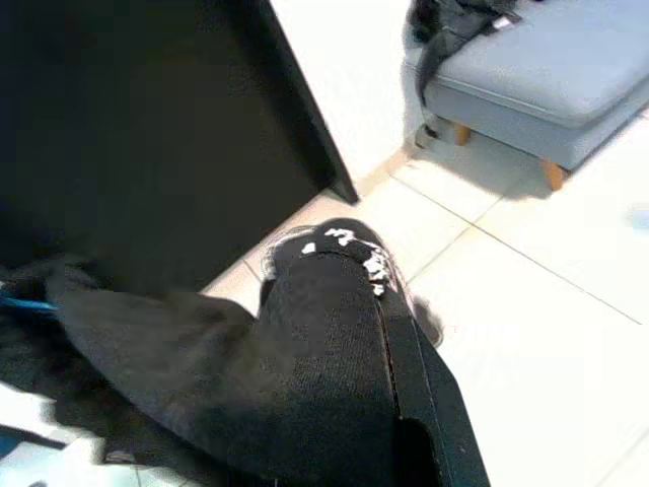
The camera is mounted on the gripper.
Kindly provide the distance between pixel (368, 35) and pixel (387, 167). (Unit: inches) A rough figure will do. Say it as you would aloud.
Sixteen inches.
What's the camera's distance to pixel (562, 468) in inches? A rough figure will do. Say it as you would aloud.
Twenty-nine inches.
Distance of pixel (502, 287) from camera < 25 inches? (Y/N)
N.
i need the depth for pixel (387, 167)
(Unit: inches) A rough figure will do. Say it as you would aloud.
Fifty-one inches.
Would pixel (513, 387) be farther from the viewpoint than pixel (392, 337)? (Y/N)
Y.
